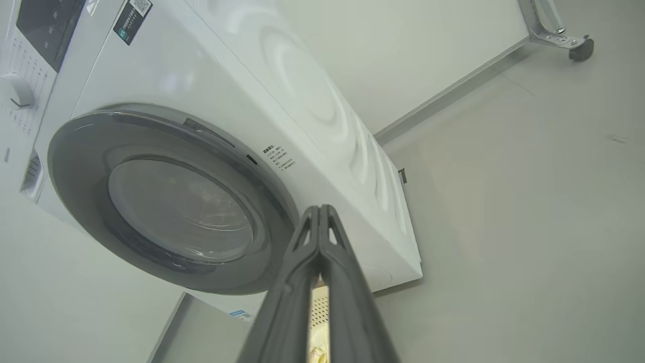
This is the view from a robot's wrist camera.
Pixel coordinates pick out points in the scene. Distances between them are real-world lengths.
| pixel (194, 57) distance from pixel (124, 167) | 0.275 m |
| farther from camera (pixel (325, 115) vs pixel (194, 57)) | Pixel (325, 115) |
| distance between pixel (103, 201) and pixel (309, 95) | 0.456 m |
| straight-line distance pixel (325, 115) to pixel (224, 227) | 0.337 m |
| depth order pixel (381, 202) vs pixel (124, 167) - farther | Pixel (381, 202) |
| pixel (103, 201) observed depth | 0.485 m |
